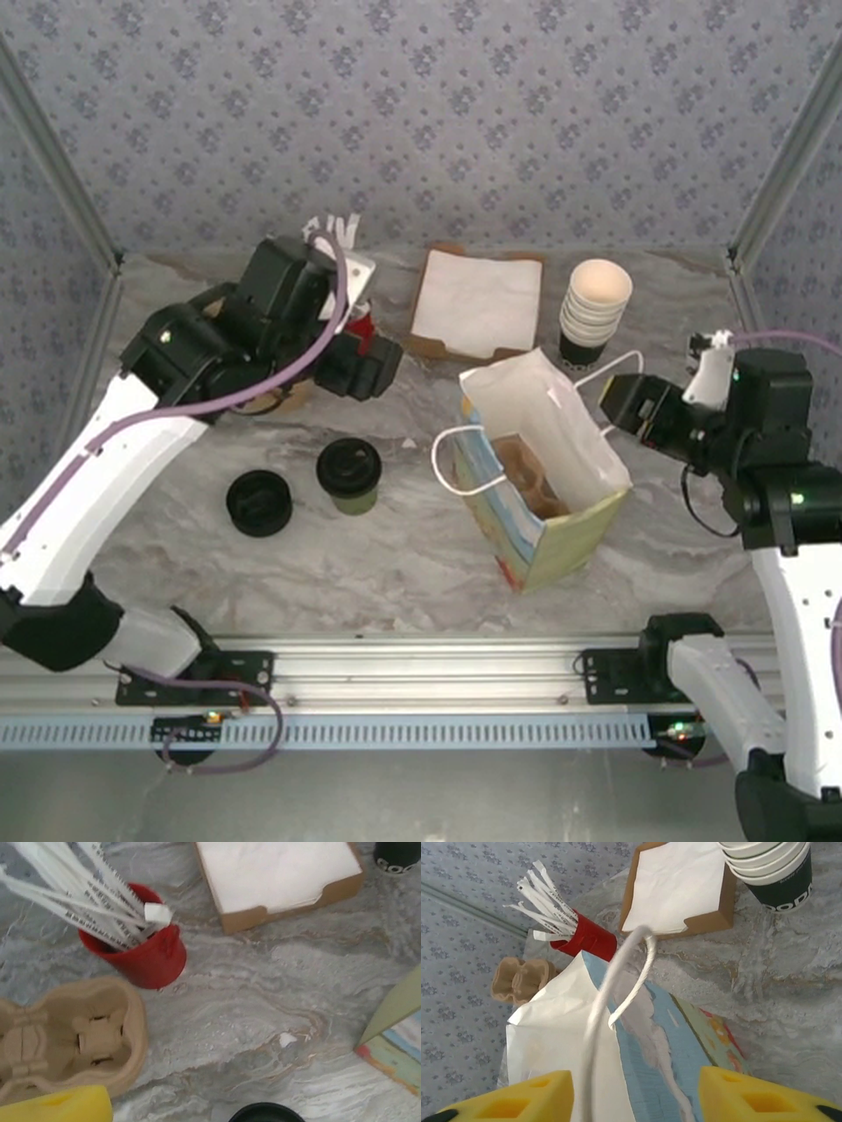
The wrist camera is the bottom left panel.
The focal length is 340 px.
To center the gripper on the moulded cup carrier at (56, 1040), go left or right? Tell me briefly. Should be left.
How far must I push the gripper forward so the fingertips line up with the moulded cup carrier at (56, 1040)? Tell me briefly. Looks like 199 millimeters.
